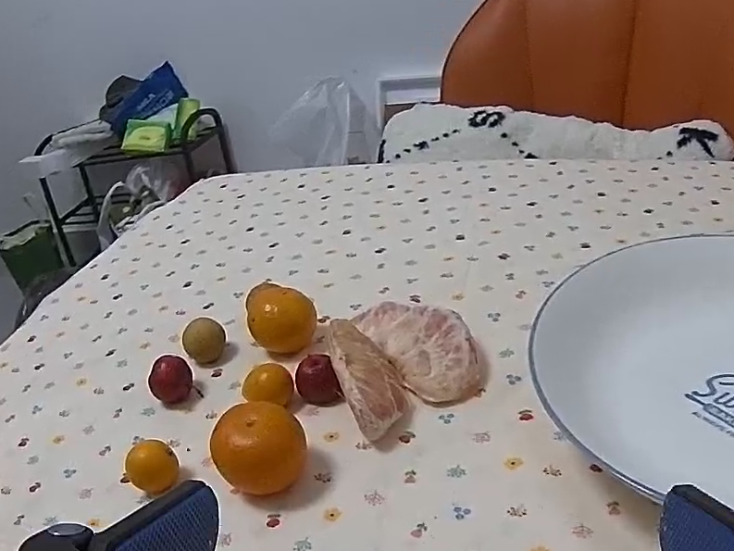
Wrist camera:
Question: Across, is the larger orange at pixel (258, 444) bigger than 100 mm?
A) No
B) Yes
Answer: A

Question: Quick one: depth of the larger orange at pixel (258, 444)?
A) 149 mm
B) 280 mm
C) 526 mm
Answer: B

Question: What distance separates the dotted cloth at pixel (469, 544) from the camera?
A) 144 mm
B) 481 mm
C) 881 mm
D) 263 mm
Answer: D

